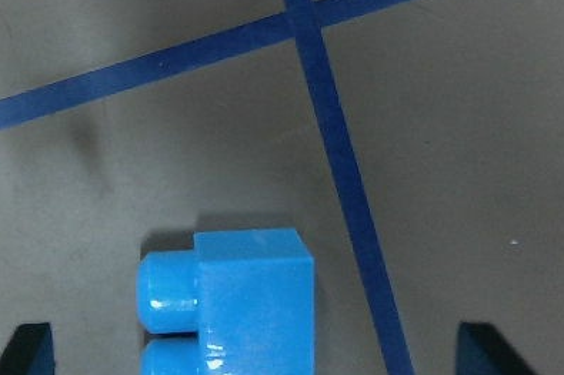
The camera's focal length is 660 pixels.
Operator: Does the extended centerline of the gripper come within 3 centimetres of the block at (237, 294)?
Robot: yep
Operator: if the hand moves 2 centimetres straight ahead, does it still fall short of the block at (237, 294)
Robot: yep
